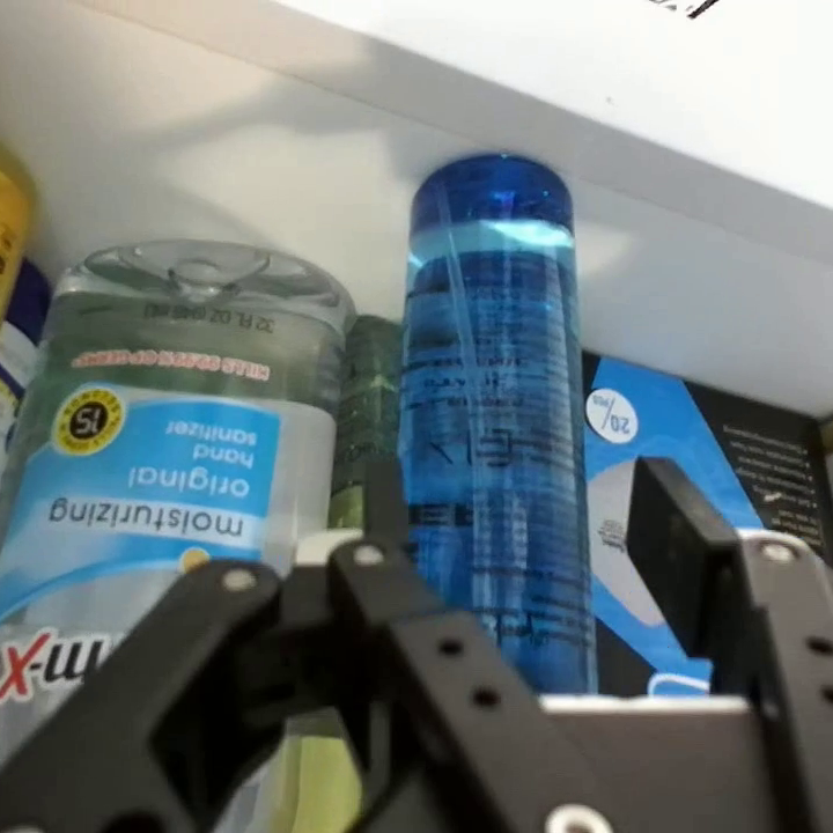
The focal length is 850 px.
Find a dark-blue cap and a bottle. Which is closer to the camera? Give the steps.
Dark-blue cap: at (494, 186), depth ~ 22.7 cm
Bottle: at (488, 395), depth ~ 20.0 cm
Comparison: 20.0 < 22.7
Closer: bottle
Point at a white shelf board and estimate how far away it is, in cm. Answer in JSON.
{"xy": [181, 142], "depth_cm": 23.3}
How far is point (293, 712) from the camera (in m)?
0.120
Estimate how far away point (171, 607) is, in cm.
11.1
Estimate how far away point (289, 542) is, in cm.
22.9
